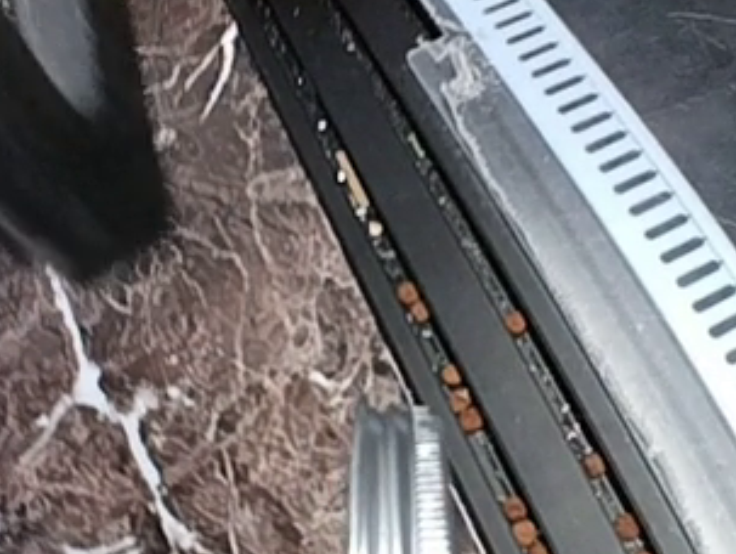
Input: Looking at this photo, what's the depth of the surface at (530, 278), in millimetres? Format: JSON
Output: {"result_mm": 293}
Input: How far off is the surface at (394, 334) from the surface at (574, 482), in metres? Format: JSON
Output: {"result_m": 0.082}
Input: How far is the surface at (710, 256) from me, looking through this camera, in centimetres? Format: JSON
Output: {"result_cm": 28.1}
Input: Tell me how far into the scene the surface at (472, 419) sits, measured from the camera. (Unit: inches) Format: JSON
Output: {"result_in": 10.9}
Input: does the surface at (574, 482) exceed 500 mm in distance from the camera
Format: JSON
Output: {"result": false}
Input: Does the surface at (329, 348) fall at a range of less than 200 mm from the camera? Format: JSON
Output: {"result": false}
